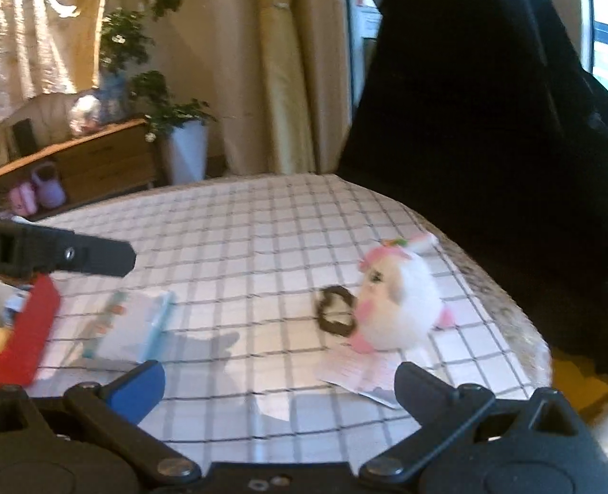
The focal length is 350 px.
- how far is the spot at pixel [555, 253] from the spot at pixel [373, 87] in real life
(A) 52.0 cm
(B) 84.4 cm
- (A)
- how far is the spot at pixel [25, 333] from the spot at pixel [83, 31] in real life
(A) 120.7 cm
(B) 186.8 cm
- (B)
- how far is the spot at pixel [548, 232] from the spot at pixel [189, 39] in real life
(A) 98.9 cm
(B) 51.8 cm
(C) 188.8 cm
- (C)
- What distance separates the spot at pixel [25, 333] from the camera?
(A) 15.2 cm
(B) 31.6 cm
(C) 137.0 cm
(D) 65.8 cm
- (B)
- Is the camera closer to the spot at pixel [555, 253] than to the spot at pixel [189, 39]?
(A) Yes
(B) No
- (A)
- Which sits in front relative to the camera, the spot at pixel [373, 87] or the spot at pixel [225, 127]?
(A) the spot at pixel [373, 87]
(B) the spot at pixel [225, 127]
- (A)
